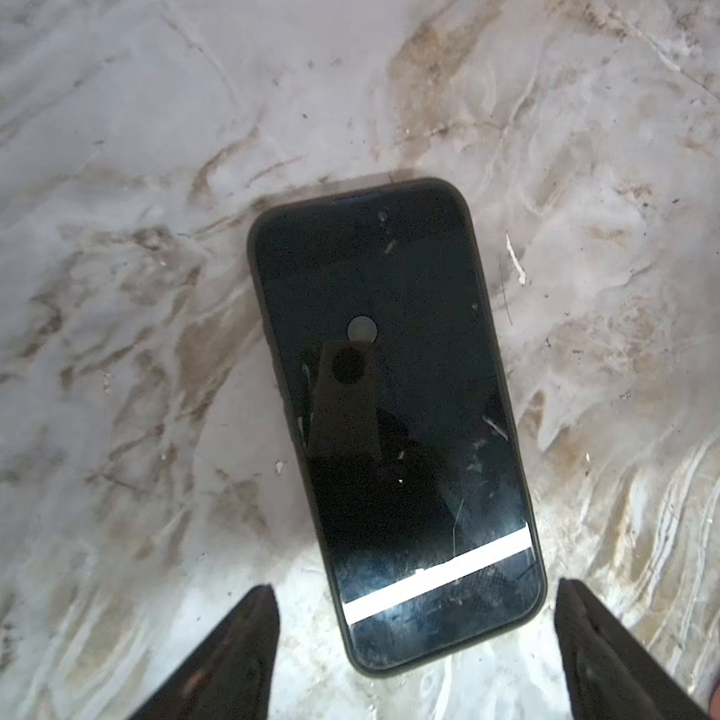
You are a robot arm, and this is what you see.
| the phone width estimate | 75 millimeters |
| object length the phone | 153 millimeters |
